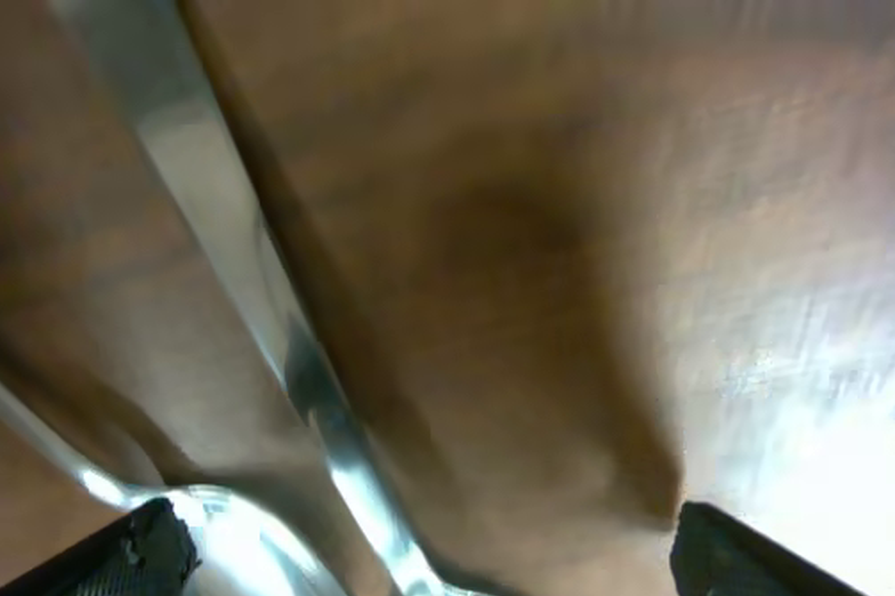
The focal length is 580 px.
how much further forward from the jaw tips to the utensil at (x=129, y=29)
~27 millimetres

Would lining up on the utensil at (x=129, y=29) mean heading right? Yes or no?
No

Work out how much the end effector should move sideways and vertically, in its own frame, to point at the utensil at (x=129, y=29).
Left 46 millimetres, then up 75 millimetres

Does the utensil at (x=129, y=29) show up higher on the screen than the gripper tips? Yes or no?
Yes

